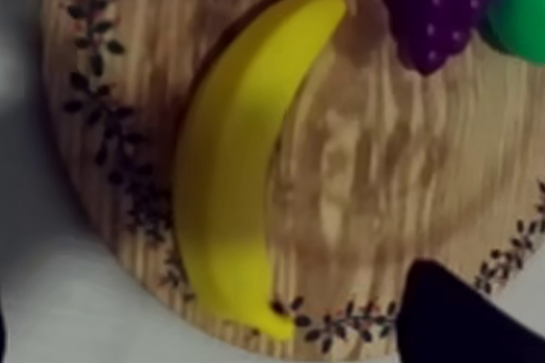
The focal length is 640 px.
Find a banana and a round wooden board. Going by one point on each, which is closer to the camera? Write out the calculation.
Banana: at (244, 94), depth ≈ 22.9 cm
Round wooden board: at (427, 164), depth ≈ 30.1 cm
Depths: 22.9 < 30.1
Answer: banana
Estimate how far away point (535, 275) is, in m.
0.342
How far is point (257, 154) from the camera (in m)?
0.231
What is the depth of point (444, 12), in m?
0.255
